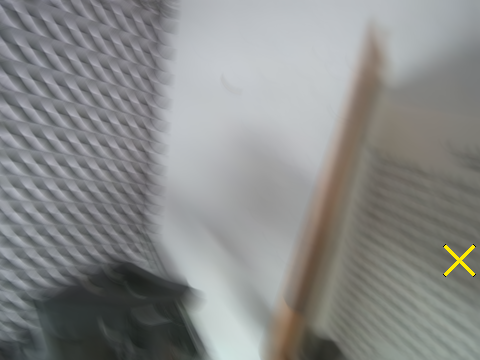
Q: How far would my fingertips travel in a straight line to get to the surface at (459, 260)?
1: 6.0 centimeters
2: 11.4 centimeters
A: 2
